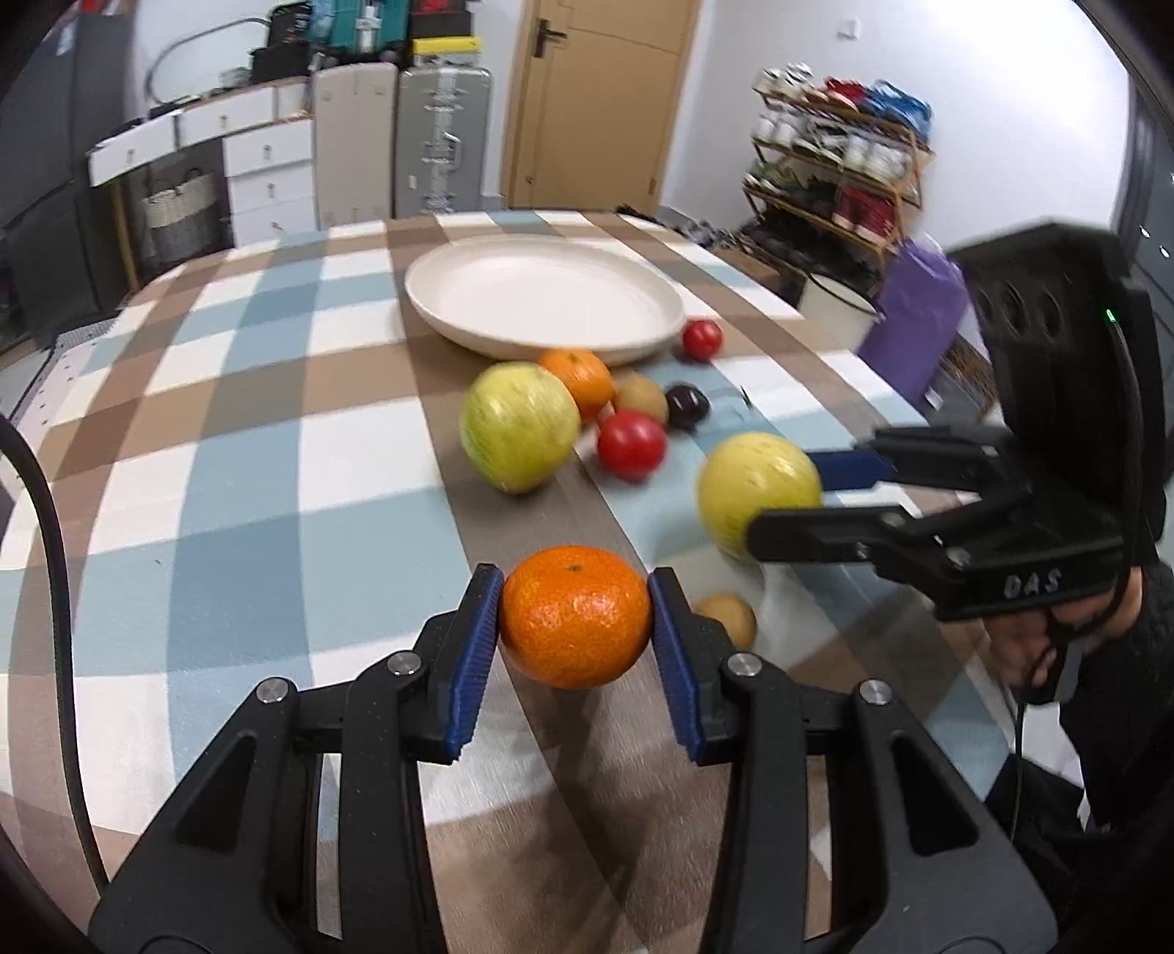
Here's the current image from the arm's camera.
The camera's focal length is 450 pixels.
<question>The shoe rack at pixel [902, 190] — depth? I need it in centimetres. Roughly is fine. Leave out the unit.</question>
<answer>90</answer>
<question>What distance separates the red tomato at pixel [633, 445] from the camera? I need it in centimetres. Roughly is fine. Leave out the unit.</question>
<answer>19</answer>
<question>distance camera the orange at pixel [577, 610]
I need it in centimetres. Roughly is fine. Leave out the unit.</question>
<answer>10</answer>
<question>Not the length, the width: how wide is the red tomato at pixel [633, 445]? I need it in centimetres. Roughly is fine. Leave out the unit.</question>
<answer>3</answer>
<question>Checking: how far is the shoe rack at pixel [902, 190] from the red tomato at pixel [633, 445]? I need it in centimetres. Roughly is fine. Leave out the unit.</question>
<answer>145</answer>
